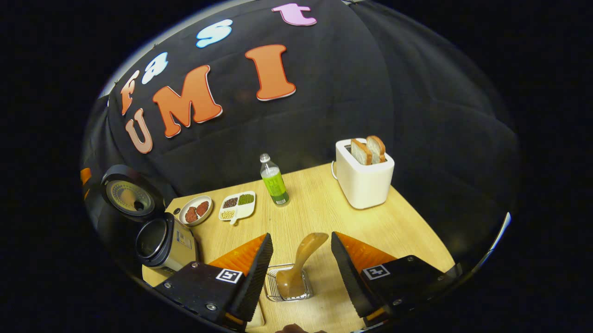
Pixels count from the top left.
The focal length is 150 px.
Determine whether the surface at column 255, row 123 is positioned at a distance of less than 100 centimetres from the camera. Answer: Yes.
Determine whether the surface at column 421, row 209 is positioned at a distance of less than 40 centimetres from the camera. Answer: No.
Determine whether the surface at column 232, row 142 is positioned at a distance of less than 100 centimetres from the camera. Answer: Yes.
